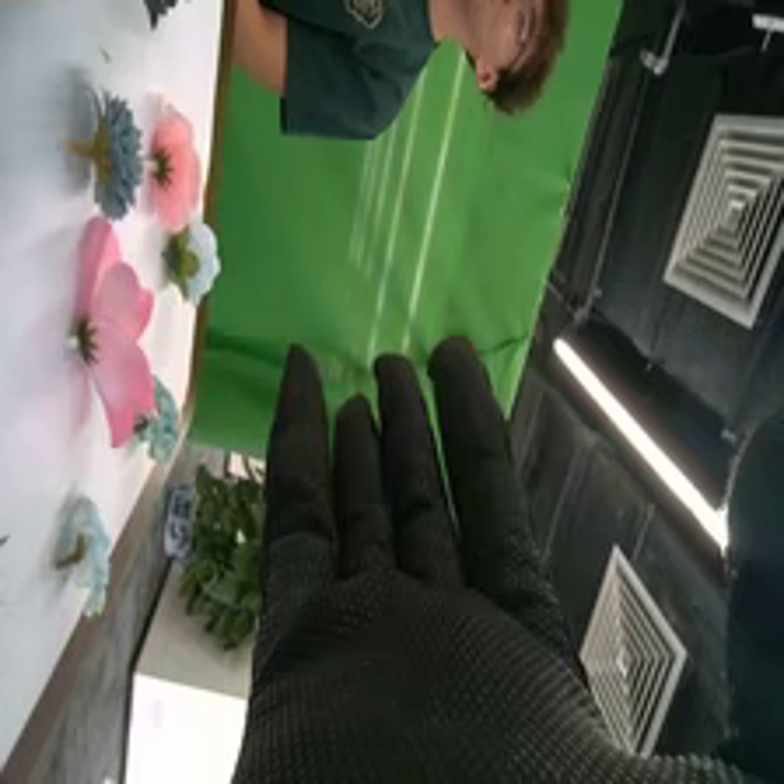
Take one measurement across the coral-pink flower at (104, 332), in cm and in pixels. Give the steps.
True size ≈ 3.8 cm
Endpoints: (75, 332), (141, 332)
Size in pixels = 141 - 75 = 66 px
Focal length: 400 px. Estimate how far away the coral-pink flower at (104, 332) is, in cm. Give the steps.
Depth = focal length * true size / size in pixels = 400 * 3.8 / 66 = 23.0 cm
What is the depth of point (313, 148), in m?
1.387
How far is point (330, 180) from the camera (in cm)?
141.2
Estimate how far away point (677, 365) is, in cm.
218.7
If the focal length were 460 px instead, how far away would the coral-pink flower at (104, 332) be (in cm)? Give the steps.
Depth = focal length * true size / size in pixels = 460 * 3.8 / 66 = 26.5 cm
